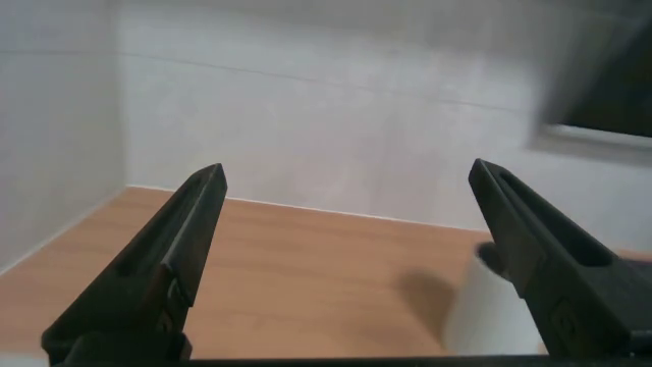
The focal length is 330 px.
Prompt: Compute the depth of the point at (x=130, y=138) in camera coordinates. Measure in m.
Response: Roughly 0.981 metres from the viewpoint.

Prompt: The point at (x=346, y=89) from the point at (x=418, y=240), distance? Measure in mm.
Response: 490 millimetres or so.

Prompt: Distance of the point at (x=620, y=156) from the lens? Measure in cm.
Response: 103.1 centimetres from the camera.

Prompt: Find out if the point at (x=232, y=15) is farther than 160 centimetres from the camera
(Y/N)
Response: N.

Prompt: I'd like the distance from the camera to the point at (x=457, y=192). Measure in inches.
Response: Looks like 42.0 inches.

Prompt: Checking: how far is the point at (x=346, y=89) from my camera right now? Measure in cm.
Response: The camera is 92.8 centimetres from the point at (x=346, y=89).

